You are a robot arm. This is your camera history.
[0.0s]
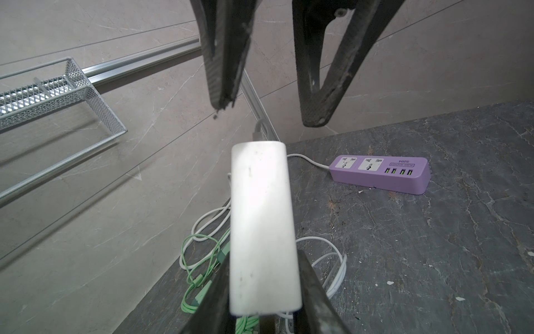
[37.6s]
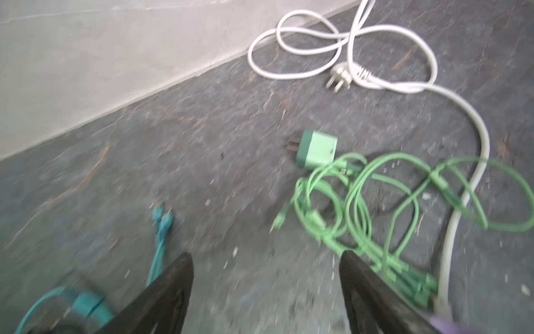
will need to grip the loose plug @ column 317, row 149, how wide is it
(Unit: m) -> 0.046
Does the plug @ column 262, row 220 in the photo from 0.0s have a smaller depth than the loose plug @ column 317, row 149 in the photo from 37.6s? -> Yep
